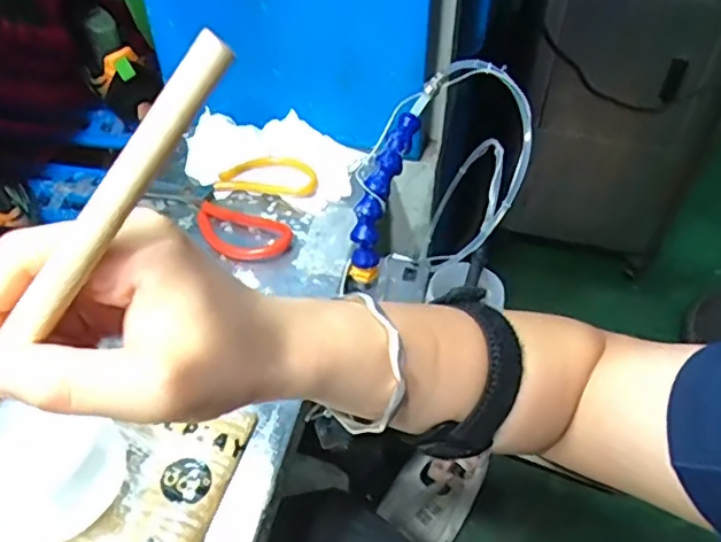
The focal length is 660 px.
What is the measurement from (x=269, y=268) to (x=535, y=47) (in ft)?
3.596

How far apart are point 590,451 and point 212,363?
208 mm

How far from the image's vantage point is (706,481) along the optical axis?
0.250 metres

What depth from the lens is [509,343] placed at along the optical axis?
1.014 ft

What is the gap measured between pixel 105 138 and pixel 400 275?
42.5cm

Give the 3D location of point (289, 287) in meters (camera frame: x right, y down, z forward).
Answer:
(-0.063, 0.015, 0.587)

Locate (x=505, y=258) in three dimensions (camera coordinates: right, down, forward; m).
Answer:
(0.393, -0.033, 1.779)

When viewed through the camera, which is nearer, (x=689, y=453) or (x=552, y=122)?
(x=689, y=453)

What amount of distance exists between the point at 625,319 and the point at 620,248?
0.240 metres

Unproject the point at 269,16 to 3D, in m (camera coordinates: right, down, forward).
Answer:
(-0.089, -0.247, 0.638)

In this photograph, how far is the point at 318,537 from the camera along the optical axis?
0.570 meters

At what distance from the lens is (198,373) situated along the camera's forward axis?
7.96 inches

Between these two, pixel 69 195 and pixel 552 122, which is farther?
pixel 552 122

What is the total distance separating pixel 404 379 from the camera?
0.269 metres

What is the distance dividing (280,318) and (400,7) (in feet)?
1.467

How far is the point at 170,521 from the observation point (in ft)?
1.400

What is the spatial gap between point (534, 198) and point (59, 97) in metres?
1.122

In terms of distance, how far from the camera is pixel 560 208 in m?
1.664

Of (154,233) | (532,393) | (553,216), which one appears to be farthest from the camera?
(553,216)

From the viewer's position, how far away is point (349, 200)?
2.158 feet

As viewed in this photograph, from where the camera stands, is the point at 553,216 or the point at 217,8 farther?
the point at 553,216

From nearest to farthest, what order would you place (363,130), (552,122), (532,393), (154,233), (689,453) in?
(154,233) < (689,453) < (532,393) < (363,130) < (552,122)

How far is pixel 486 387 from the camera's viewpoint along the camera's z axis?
0.975 ft
